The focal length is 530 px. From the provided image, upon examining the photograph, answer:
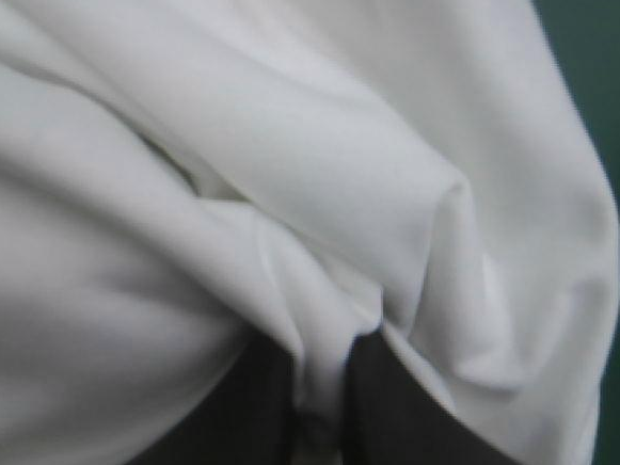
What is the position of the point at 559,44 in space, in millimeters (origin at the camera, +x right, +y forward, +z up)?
(59, 122, 44)

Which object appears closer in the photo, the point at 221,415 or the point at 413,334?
the point at 221,415

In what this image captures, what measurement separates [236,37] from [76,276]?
0.06 meters

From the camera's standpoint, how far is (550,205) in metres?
0.12

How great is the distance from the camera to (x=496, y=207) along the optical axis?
12.5cm

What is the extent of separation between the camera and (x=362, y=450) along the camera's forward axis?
72 mm

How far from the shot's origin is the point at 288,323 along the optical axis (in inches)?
4.06

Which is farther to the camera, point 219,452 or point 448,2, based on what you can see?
point 448,2

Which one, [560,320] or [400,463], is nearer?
[400,463]

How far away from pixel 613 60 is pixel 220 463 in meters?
0.12

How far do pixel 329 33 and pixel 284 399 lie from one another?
75 millimetres

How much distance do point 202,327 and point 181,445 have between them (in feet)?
0.13

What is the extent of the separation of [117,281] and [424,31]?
0.267 feet

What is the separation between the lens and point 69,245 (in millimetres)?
100

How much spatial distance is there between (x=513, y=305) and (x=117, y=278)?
9.0 cm

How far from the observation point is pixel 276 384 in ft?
0.28

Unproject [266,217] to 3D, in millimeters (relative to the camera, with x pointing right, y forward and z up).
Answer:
(-9, 108, 3)

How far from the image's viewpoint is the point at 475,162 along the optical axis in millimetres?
121

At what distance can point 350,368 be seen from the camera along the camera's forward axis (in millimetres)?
91

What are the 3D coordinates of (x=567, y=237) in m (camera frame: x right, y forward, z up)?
(0.062, 0.127, -0.001)

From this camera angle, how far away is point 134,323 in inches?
4.09
